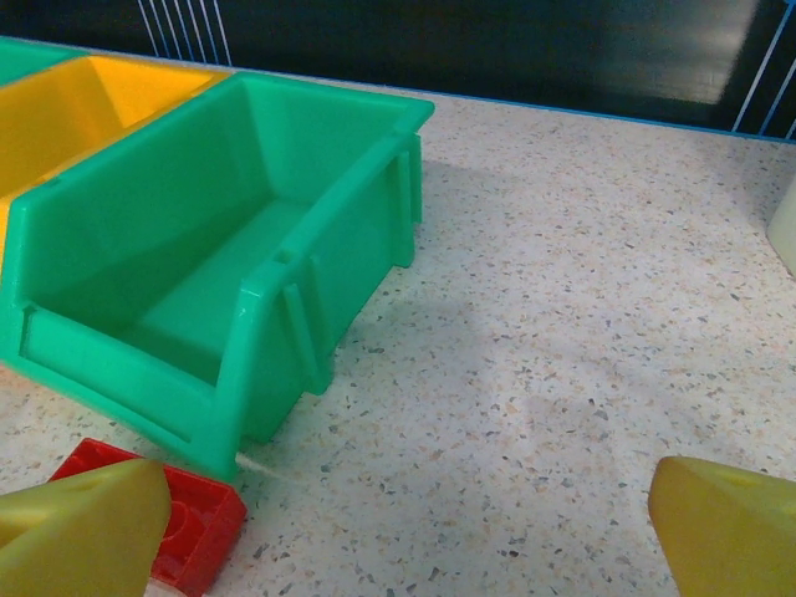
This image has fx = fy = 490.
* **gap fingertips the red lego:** 100mm.
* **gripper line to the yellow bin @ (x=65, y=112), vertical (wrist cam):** 46mm up.
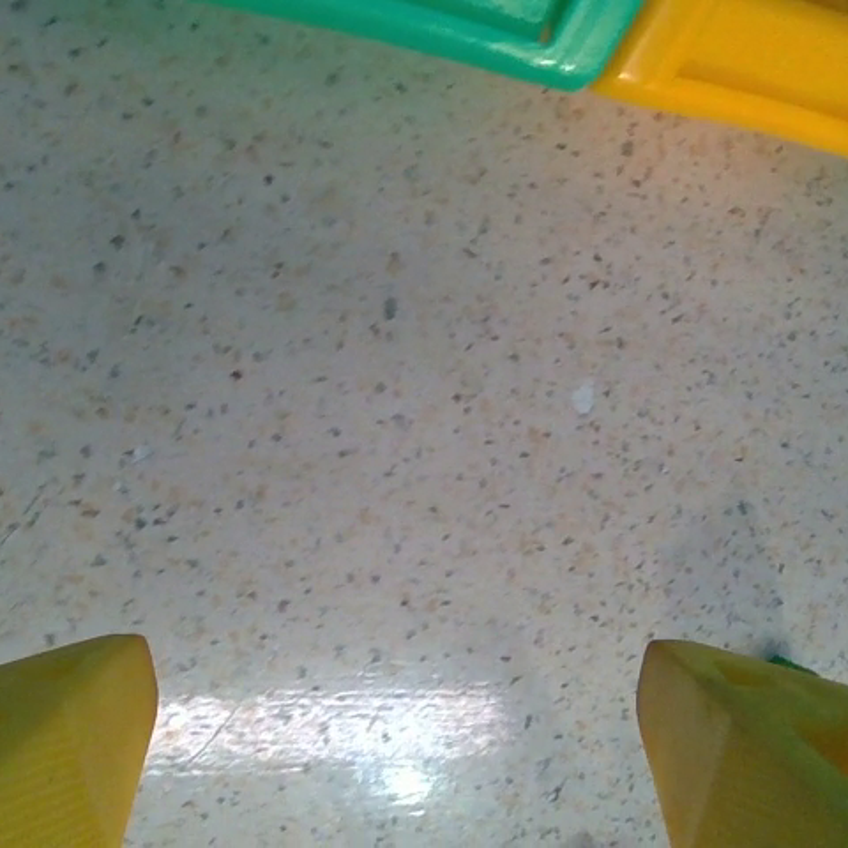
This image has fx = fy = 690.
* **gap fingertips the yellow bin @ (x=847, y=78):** 176mm.
